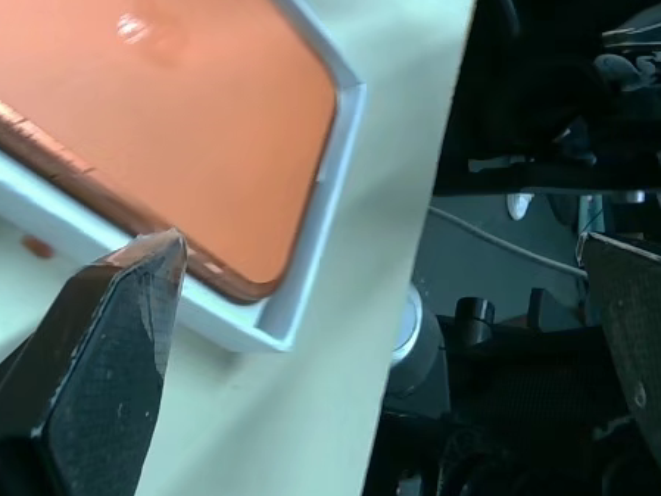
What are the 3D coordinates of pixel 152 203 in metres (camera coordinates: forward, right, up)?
(0.124, -0.038, 0.010)

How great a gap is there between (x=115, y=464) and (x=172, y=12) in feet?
0.36

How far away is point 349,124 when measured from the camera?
189mm

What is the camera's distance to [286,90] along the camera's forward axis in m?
0.17

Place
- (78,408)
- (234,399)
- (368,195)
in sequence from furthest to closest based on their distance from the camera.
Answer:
(368,195) → (234,399) → (78,408)

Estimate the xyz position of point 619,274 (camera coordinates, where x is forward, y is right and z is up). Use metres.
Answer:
(0.092, 0.045, -0.004)

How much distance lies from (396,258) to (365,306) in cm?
2.9

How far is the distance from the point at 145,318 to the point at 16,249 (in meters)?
0.05

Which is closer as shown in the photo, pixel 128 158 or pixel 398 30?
pixel 128 158

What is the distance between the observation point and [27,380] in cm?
6.1

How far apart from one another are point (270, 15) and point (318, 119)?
34 mm

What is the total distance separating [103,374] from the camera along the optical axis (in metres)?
0.07

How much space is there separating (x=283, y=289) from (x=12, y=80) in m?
0.08

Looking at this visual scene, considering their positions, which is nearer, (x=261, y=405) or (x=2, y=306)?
(x=2, y=306)

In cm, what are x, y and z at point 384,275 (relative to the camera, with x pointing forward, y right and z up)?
(21.2, 2.0, -1.0)

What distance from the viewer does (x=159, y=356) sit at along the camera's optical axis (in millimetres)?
87

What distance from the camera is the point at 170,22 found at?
0.451 ft

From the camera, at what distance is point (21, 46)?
0.10m

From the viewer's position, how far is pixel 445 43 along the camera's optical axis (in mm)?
277

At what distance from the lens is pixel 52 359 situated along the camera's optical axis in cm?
6.2

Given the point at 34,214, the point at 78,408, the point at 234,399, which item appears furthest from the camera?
the point at 234,399

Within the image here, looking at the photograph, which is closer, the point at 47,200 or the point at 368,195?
the point at 47,200

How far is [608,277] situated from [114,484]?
79mm
